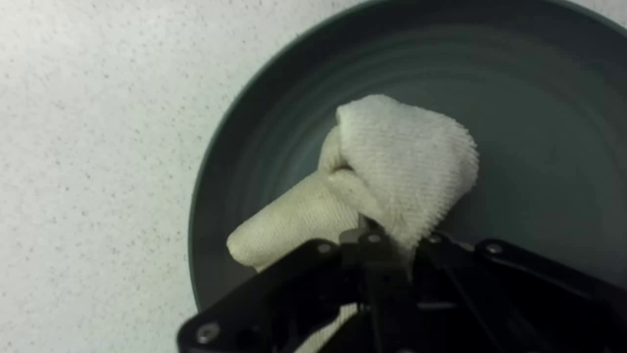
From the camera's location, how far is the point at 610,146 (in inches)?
7.30

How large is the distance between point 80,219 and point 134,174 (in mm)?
51

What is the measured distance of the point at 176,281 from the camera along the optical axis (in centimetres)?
23.4

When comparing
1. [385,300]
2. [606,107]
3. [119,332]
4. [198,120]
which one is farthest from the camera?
[119,332]

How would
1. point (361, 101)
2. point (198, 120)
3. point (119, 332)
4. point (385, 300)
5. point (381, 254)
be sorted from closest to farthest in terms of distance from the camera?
point (385, 300) → point (381, 254) → point (361, 101) → point (198, 120) → point (119, 332)

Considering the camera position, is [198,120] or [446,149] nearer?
[446,149]

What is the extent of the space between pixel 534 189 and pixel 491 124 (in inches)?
1.69

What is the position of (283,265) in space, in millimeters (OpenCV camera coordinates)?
(-10, 27, 111)

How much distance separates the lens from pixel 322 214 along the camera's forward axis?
167 millimetres

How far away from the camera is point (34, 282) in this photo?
245mm

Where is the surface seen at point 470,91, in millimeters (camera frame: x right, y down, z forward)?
(84, -46, 194)

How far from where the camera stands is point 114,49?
22.0 centimetres

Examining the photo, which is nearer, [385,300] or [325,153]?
[385,300]

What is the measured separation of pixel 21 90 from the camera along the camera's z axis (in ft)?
0.755

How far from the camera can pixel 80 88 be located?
22.6 cm

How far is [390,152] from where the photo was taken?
0.450 feet

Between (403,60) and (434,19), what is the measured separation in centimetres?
2.4

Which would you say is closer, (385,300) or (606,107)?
(385,300)

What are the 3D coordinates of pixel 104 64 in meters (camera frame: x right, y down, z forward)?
(-0.130, -0.069, 0.222)

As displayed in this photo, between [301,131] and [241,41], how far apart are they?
6.4 centimetres

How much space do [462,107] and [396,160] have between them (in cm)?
8.4

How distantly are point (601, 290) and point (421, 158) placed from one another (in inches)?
2.60

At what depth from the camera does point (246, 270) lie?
0.707 feet
